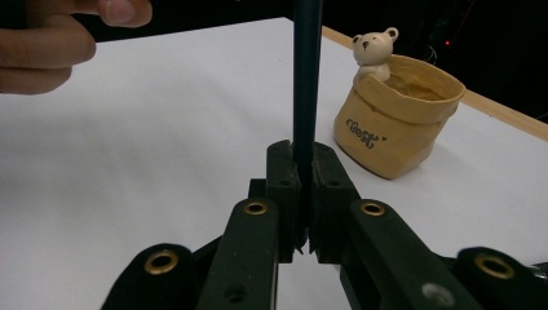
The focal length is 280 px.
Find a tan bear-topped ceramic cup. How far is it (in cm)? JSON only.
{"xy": [396, 111], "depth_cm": 19.7}
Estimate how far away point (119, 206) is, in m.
0.20
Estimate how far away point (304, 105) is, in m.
0.07
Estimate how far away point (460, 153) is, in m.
0.27
